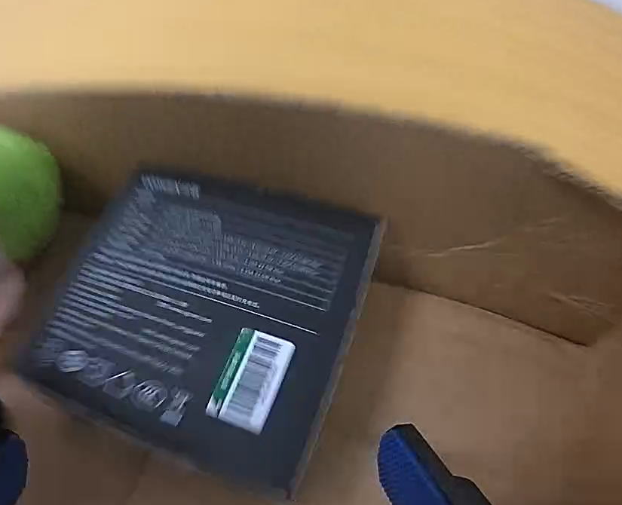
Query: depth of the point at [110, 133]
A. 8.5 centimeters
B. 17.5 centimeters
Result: B
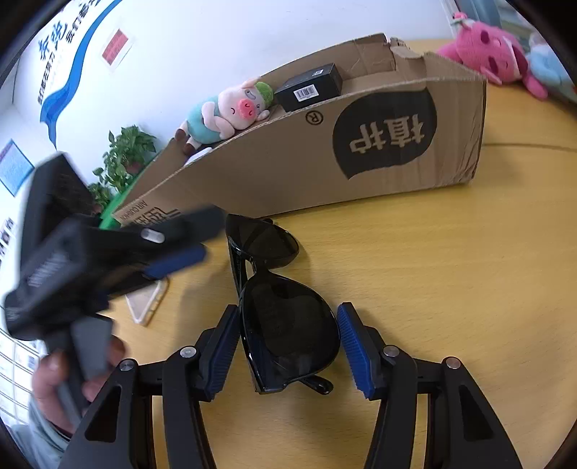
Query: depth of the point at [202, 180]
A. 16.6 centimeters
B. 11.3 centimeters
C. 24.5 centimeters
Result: A
